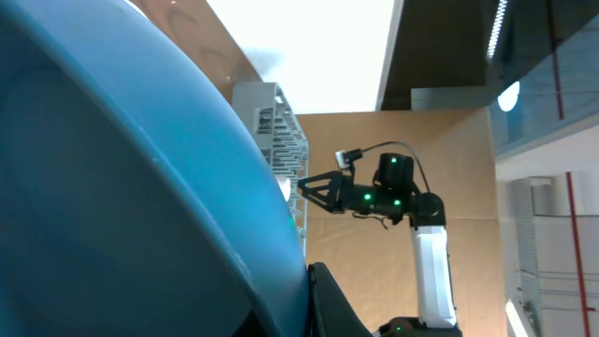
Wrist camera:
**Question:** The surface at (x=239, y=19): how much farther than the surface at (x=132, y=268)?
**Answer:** The surface at (x=239, y=19) is farther by 0.52 m.

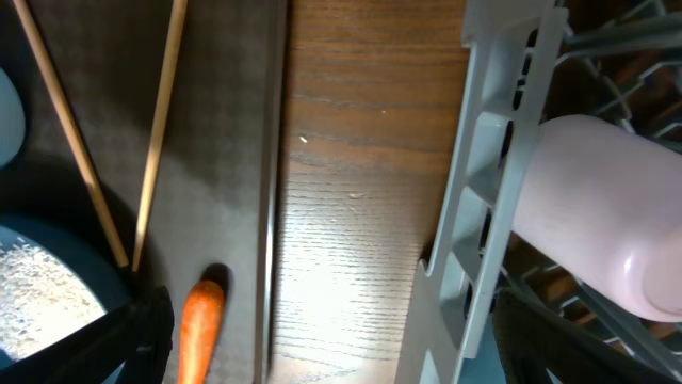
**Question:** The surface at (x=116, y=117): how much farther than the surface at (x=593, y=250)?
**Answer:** The surface at (x=116, y=117) is farther by 0.12 m.

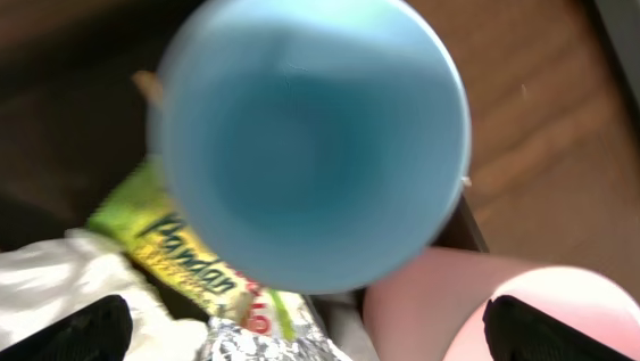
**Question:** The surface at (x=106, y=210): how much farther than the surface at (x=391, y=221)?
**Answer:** The surface at (x=106, y=210) is farther by 0.04 m.

